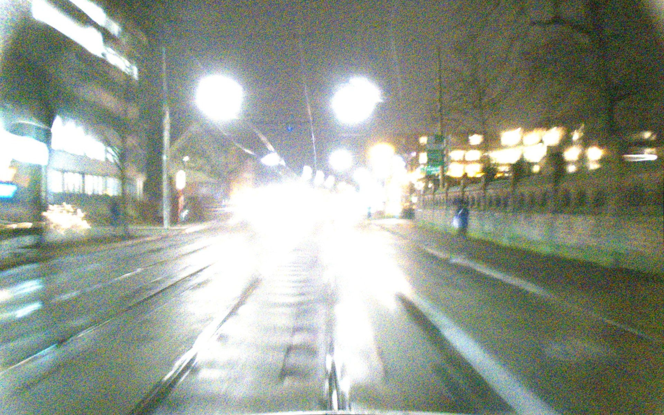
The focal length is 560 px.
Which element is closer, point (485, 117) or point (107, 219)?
point (485, 117)

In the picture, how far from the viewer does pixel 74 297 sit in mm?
9556

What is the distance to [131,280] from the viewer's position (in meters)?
11.7

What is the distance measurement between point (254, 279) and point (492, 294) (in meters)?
4.95

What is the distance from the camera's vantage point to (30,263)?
52.0ft

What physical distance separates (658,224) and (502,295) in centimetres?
368

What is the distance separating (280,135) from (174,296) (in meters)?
26.2

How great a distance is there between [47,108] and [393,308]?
46.8 ft

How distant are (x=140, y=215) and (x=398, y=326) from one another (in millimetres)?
38533

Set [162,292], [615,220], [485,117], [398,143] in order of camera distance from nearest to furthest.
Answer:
[162,292] < [615,220] < [485,117] < [398,143]

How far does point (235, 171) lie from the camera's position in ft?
190

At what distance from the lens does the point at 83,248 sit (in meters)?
20.0

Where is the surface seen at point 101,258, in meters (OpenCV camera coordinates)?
(-7.33, 1.60, 17.33)

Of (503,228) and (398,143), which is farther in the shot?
(398,143)

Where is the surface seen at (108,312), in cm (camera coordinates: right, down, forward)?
(-333, 150, 812)

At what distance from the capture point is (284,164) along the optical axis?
116 feet

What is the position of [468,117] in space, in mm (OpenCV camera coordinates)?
(7243, -4530, 30782)

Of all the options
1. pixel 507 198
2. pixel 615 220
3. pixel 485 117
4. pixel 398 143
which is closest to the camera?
pixel 615 220

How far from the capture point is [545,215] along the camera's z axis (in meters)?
16.9

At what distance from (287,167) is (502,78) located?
14776 mm

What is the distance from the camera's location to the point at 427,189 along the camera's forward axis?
37.1 metres

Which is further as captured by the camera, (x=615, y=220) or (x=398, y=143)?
(x=398, y=143)

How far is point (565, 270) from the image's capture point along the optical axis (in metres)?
13.1
